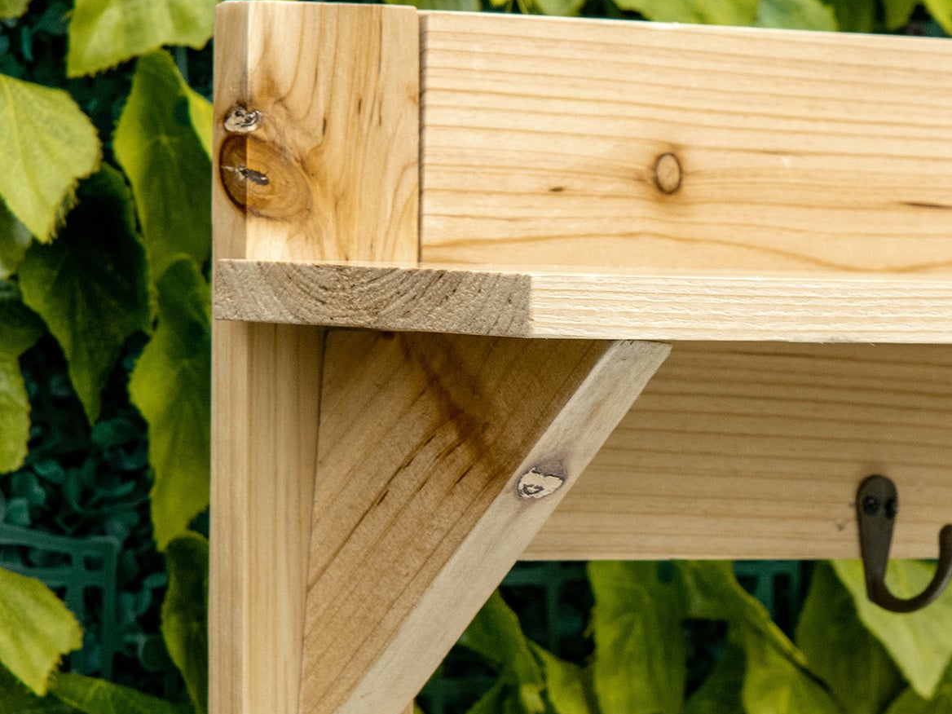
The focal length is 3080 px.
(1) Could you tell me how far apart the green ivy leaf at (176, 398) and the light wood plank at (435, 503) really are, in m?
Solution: 0.197 meters or so.
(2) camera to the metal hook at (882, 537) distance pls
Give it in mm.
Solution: 751 millimeters, roughly.
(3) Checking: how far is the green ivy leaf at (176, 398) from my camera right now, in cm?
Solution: That's 81.5 centimeters.
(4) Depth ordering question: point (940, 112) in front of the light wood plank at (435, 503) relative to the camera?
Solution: no
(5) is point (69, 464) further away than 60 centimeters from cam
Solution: yes
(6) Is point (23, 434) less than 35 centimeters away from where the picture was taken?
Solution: no
